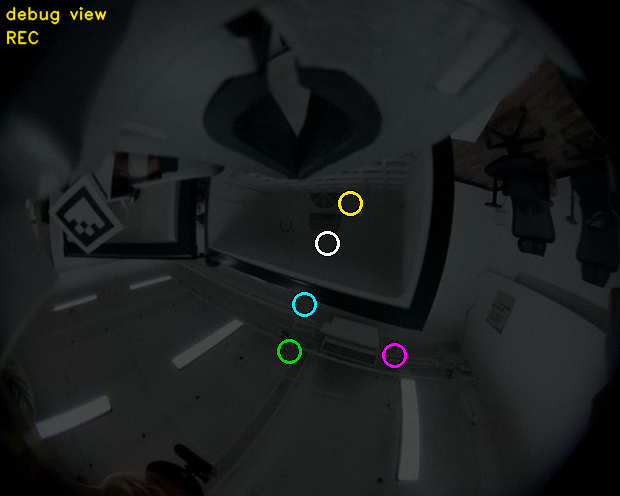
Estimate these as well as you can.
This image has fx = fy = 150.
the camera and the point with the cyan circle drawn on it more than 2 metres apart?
yes

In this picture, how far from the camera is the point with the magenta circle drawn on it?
I'd estimate 2.00 metres.

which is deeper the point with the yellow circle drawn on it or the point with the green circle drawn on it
The more distant is the point with the green circle drawn on it.

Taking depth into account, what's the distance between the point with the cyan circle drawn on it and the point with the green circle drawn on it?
Just about 1.02 metres.

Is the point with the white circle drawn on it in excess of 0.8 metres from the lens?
no

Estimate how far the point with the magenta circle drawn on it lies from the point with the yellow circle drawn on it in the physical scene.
2.96 metres

